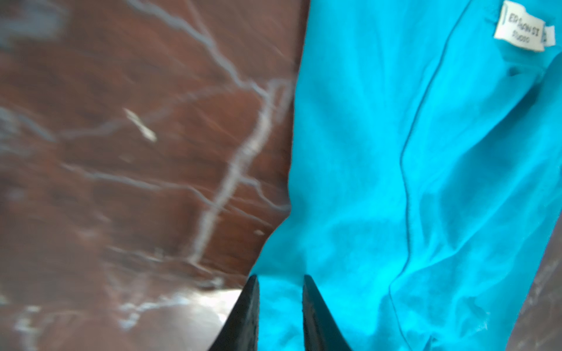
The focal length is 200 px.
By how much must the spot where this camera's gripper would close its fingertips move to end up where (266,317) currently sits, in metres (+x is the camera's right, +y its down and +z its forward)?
(-0.006, 0.019, 0.008)

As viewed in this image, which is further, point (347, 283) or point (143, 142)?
point (347, 283)

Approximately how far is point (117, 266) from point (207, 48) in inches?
3.56

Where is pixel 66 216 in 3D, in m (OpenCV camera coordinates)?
(-0.081, 0.015, 0.074)

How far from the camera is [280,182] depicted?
0.305 ft

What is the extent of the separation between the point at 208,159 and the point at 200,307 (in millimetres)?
67

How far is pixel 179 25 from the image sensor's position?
0.236 ft

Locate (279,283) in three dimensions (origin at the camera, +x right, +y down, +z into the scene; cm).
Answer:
(0.0, 5.1, 10.0)

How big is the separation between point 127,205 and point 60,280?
1.49 inches

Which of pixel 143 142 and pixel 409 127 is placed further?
pixel 409 127

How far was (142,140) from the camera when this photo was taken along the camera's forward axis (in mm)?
76

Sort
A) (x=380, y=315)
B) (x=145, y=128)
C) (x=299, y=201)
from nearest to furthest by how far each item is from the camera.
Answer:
(x=145, y=128) → (x=299, y=201) → (x=380, y=315)

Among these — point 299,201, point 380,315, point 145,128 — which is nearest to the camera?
point 145,128

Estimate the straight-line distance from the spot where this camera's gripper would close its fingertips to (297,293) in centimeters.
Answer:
1.5

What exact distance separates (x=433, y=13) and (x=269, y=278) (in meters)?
0.138

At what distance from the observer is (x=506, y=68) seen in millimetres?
103

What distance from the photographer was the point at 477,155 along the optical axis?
0.108 meters

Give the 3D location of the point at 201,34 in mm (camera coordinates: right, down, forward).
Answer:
(-30, -50, 74)

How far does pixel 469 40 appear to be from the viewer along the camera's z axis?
96 mm

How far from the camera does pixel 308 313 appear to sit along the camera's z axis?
74 mm

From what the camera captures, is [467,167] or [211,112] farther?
[467,167]

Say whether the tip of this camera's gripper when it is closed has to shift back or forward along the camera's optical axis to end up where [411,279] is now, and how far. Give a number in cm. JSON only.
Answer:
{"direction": "forward", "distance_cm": 2.7}

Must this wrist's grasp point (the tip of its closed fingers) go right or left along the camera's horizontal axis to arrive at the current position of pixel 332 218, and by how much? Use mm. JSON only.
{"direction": "right", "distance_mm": 28}

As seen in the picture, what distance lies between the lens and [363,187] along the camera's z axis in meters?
0.099

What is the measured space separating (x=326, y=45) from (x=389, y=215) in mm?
85

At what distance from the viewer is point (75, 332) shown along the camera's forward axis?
0.082 m

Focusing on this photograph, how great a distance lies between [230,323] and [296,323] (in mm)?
56
